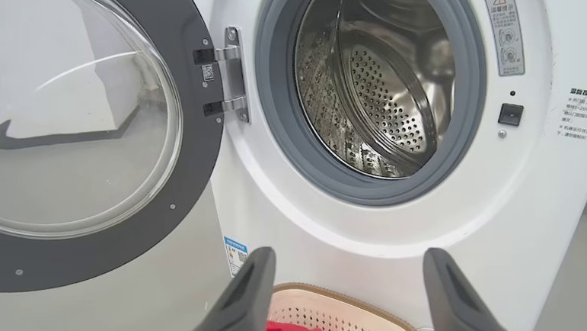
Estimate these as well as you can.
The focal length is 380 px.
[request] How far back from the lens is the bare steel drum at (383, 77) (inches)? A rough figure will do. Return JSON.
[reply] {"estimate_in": 31}
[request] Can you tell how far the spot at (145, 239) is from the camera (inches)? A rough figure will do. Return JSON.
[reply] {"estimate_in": 22}
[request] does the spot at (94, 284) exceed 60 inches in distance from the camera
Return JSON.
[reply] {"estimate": false}
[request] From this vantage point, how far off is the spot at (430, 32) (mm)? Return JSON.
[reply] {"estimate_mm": 716}
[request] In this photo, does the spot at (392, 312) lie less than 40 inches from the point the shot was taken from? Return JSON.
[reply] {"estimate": true}
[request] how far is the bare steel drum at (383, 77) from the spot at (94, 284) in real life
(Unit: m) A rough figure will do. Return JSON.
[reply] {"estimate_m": 0.77}
